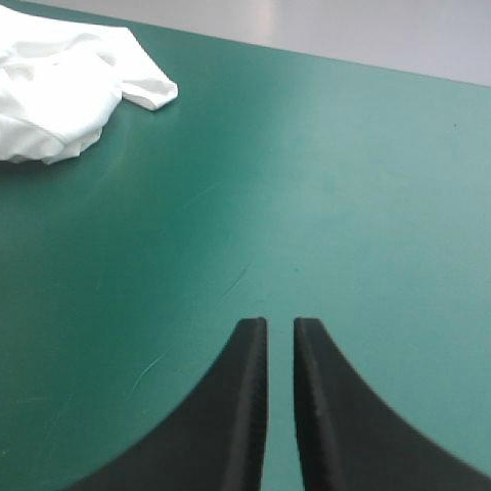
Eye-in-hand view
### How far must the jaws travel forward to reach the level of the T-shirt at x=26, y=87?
Around 29.0 cm.

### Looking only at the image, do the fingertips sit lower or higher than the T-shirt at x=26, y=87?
Lower.

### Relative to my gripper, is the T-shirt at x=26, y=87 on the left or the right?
Left.

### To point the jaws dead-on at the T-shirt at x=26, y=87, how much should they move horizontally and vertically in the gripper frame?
Left by 18.6 cm, up by 3.2 cm.

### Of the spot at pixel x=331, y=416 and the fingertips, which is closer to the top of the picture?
The fingertips.

